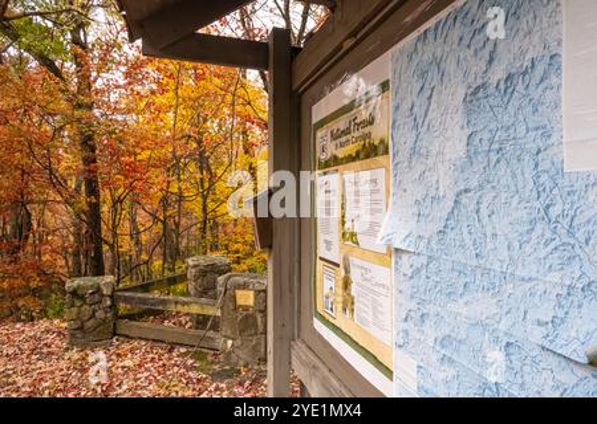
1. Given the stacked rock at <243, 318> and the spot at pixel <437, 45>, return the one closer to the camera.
The spot at pixel <437, 45>
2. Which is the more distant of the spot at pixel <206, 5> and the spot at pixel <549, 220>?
The spot at pixel <206, 5>
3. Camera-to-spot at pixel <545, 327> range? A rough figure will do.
~1.3 meters
